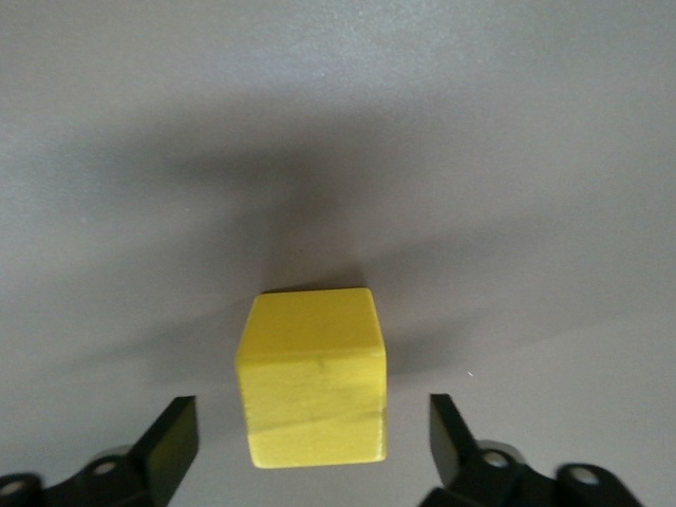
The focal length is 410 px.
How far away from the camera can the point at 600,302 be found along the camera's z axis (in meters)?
0.181

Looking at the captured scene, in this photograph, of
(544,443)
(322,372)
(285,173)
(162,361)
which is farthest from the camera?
(544,443)

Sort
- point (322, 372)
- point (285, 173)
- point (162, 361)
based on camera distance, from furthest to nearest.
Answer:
point (162, 361), point (285, 173), point (322, 372)

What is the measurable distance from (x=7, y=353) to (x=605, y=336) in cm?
27.0

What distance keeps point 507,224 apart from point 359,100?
0.077m

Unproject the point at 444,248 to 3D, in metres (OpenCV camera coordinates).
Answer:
(0.043, -0.003, 0.169)

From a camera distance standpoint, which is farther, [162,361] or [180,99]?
[162,361]

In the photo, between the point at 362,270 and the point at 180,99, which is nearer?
the point at 180,99

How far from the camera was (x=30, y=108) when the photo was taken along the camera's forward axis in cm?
14.5

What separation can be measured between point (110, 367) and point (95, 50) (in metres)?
0.131

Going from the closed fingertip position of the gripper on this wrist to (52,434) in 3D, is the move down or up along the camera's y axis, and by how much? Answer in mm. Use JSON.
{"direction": "down", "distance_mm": 27}

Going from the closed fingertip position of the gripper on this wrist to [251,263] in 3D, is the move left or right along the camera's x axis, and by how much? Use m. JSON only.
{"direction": "left", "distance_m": 0.026}

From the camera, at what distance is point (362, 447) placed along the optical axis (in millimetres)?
143

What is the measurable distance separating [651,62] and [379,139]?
0.332 ft

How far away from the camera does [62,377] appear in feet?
0.607

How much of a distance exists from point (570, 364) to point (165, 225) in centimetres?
19.2

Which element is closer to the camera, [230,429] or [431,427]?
[431,427]

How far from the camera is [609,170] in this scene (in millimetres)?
160

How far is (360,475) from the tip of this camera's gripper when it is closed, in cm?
7.7

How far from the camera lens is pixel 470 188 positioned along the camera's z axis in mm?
161

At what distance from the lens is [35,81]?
14.2 cm

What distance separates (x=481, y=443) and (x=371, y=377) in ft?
0.124

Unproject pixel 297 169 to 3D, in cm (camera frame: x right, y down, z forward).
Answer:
(-1.7, -3.3, 15.6)

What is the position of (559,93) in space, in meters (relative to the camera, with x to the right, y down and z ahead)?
(0.080, -0.060, 0.149)

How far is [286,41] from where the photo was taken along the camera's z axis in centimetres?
14.0

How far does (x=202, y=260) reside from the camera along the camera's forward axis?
0.550 ft

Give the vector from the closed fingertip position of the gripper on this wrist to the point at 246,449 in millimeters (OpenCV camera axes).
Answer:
(-36, 37, 40)
